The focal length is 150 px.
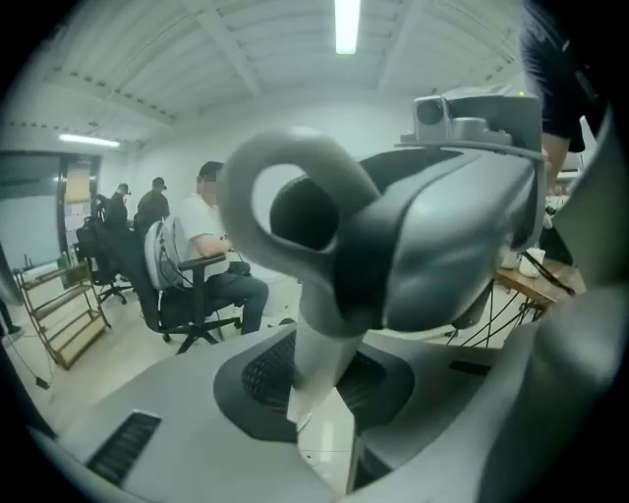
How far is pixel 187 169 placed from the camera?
74.34 inches

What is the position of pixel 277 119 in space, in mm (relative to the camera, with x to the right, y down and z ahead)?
(-423, -1740, 1642)

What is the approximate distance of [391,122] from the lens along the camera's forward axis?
59.59 inches

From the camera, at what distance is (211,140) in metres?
1.766

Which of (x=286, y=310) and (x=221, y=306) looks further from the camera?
(x=286, y=310)

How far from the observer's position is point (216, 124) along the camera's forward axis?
170.4 cm

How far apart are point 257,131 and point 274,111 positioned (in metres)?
0.380

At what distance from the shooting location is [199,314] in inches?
26.95

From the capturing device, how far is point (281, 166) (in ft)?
5.816

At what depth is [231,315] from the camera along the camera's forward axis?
123.5 cm

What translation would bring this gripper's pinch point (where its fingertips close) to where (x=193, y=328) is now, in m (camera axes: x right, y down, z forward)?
(-0.840, 0.545, 0.715)

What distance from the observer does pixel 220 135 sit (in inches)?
68.47

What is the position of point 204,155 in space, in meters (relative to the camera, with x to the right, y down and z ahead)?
(-1.619, -1.414, 1.821)

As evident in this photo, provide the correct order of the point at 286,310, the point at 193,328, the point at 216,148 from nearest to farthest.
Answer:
the point at 193,328, the point at 286,310, the point at 216,148

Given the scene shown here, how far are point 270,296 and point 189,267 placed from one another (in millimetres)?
788

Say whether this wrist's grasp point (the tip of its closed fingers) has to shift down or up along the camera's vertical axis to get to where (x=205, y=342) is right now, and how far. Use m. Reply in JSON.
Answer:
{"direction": "down", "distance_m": 0.737}

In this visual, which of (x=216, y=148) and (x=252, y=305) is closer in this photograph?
(x=252, y=305)

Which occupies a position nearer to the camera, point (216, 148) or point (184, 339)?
point (184, 339)

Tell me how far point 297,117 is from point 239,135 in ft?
2.829

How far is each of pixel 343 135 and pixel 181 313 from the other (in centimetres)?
239.2

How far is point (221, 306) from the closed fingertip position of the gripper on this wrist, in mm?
985

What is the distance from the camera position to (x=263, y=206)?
6.227ft

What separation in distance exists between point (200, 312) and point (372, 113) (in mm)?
2775

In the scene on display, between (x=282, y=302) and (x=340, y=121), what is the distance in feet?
7.564

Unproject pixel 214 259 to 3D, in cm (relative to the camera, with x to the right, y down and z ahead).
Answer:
(-50.1, 7.5, 71.3)

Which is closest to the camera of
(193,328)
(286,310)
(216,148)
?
(193,328)

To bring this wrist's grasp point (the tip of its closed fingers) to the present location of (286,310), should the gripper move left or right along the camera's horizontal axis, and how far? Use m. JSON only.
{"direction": "left", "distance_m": 0.242}
